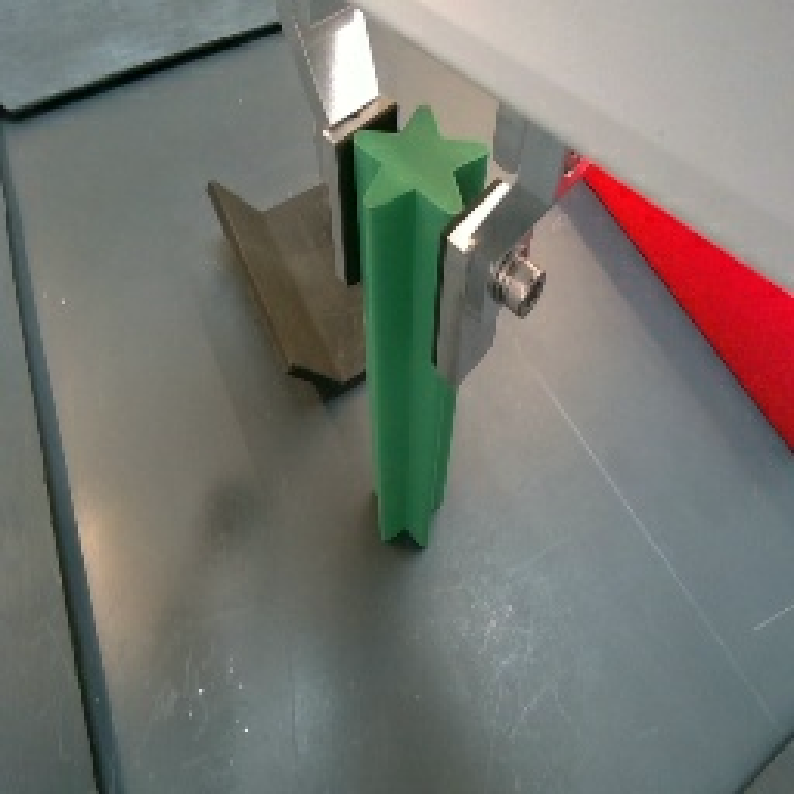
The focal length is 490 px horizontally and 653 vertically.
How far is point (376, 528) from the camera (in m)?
0.238
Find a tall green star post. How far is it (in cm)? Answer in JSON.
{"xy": [410, 184], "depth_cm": 12.2}
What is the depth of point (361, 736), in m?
0.200
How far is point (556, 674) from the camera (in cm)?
21.1
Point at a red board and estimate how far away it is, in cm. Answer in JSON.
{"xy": [749, 321], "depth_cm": 26.1}
